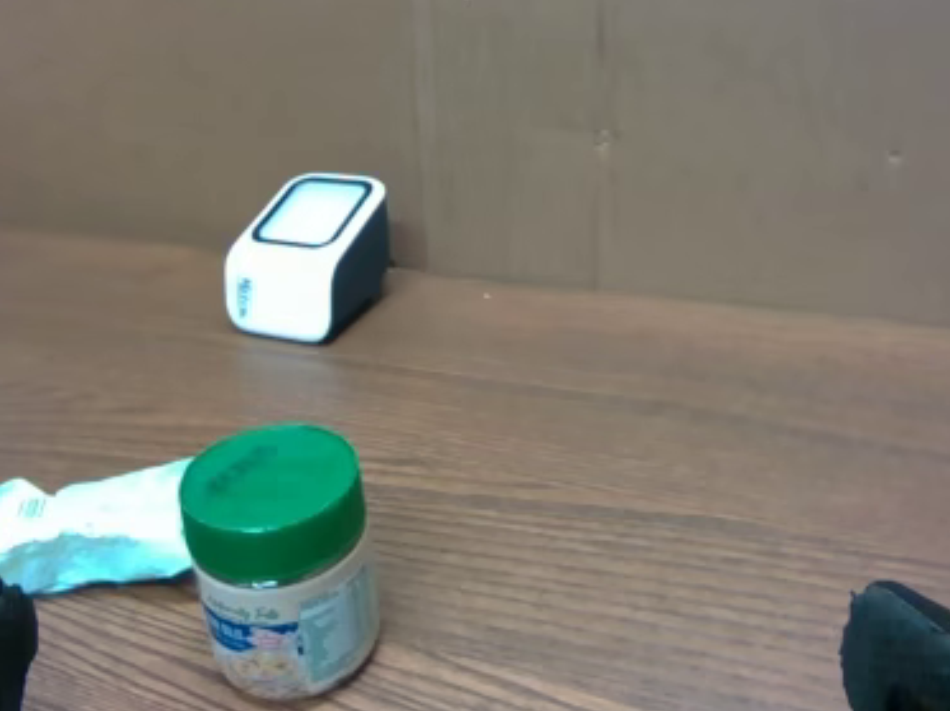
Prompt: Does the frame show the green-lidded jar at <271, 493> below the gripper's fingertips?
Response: No.

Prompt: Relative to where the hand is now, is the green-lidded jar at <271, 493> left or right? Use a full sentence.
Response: In the photo, the green-lidded jar at <271, 493> is found to the left of the gripper.

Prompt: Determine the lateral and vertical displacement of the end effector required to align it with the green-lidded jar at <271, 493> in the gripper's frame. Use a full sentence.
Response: In the end effector's frame, pointing the fingers straight at the green-lidded jar at <271, 493> calls for a shift of 0.066 m to the left and 0.106 m down.

